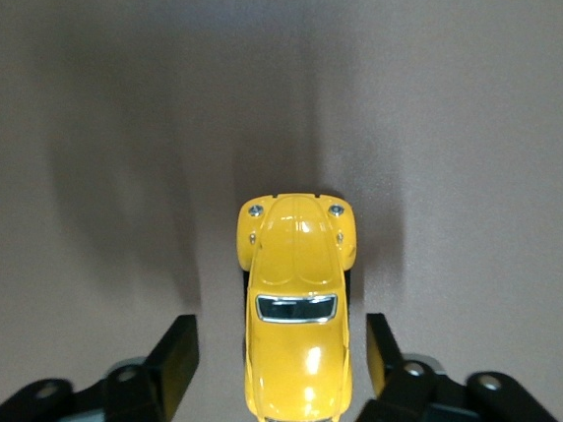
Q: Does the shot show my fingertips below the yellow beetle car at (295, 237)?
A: yes
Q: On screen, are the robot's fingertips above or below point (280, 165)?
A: below
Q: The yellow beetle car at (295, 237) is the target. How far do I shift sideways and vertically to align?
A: right 0.3 inches, then up 1.8 inches
